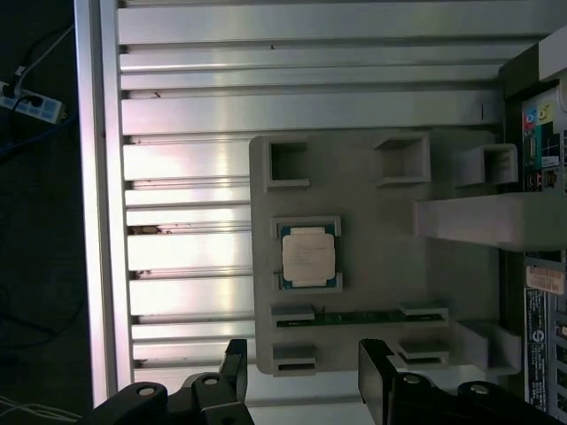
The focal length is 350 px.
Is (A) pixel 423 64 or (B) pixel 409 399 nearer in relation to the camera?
(B) pixel 409 399

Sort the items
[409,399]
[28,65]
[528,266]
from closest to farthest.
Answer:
[409,399]
[528,266]
[28,65]

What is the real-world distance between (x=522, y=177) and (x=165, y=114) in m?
0.31

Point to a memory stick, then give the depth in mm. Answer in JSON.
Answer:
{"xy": [359, 316], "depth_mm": 300}

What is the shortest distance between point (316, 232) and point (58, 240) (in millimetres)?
1116

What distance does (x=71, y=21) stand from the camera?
1117mm

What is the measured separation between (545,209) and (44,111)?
4.325ft

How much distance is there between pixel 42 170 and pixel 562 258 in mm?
1306

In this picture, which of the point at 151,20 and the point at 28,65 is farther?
the point at 28,65

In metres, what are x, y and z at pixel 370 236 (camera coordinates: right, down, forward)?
(0.077, 0.017, 0.305)

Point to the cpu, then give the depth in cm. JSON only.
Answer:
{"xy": [307, 257], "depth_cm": 28.9}

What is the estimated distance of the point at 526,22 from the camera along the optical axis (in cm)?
31.1

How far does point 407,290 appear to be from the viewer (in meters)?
0.31

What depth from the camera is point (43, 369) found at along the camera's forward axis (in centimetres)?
113.3

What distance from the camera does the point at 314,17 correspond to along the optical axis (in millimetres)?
308

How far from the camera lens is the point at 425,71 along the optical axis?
310 millimetres

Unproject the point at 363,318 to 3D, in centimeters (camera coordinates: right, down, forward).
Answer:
(6.9, 8.5, 29.7)

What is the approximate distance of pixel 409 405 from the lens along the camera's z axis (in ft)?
0.34

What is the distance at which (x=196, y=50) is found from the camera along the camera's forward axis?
0.31 m
